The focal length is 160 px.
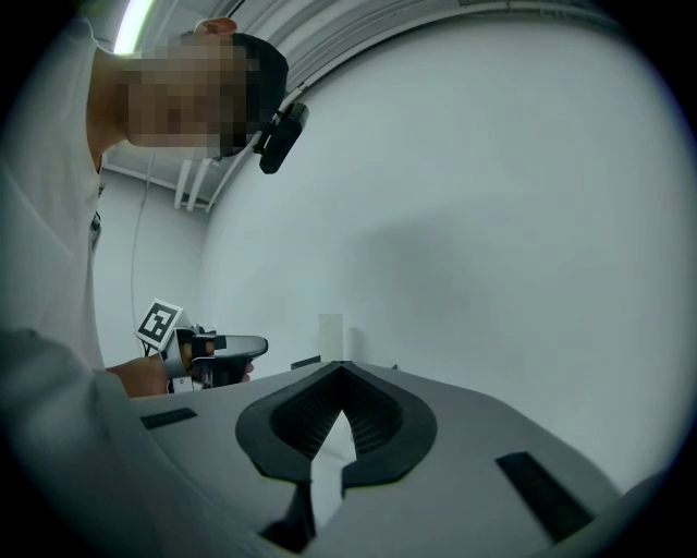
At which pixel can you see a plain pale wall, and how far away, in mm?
[490,218], 200 mm

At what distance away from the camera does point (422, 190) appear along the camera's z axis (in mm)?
270

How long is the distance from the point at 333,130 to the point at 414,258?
55.3 centimetres

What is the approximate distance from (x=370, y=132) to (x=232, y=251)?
887 mm

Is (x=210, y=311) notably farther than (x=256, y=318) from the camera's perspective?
Yes

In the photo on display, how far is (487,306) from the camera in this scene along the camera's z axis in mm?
193

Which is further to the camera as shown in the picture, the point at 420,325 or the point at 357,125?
the point at 357,125

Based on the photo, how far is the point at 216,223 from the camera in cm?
132.1

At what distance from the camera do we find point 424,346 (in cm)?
23.7

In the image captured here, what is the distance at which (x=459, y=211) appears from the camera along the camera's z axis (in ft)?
0.753

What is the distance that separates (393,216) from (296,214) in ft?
1.049

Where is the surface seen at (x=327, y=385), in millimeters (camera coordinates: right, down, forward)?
(-12, 63, 86)

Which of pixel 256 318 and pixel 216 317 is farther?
pixel 216 317

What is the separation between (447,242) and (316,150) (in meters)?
0.543

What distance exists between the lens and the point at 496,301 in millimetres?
187

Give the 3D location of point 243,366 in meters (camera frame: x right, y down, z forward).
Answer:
(-0.151, 0.128, 0.199)

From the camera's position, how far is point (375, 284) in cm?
30.2

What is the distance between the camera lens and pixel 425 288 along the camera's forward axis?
0.820 ft

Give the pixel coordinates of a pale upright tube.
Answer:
(330,334)
